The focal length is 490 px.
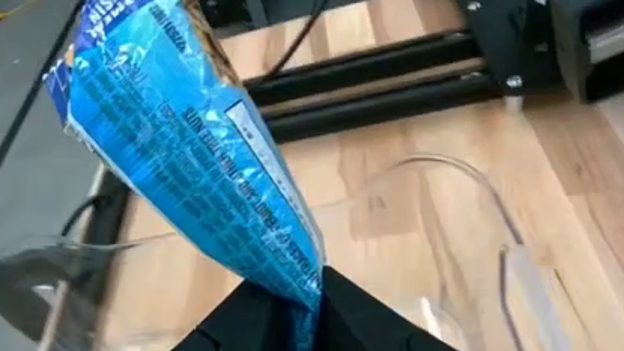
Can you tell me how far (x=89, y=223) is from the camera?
1.187ft

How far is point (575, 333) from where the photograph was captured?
10.03 inches

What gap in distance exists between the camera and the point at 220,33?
226.3cm

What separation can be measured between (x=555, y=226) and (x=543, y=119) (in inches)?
3.57

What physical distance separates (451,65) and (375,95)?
0.212 feet

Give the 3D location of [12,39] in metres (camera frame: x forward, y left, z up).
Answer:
(2.890, 1.876, 0.856)

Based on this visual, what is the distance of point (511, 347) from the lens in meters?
0.256

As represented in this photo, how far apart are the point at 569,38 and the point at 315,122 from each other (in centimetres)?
22.1

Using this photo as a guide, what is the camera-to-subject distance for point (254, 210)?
8.4 centimetres

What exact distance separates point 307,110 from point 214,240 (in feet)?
1.056

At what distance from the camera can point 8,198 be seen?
1823mm

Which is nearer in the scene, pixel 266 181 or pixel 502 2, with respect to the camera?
pixel 266 181

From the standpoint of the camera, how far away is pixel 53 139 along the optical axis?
202.4cm

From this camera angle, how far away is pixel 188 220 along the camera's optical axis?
0.084 metres

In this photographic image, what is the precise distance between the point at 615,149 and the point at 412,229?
0.438 feet

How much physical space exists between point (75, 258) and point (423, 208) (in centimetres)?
24.9

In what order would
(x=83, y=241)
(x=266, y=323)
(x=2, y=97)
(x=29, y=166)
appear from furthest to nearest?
1. (x=2, y=97)
2. (x=29, y=166)
3. (x=83, y=241)
4. (x=266, y=323)

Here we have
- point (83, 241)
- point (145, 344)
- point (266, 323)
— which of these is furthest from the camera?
point (83, 241)

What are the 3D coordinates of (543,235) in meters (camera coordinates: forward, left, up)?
(0.296, -0.132, -0.035)

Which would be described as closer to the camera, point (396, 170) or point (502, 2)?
point (396, 170)

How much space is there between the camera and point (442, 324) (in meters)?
0.271

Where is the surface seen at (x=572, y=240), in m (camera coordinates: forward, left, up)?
(0.290, -0.145, -0.037)

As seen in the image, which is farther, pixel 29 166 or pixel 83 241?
pixel 29 166
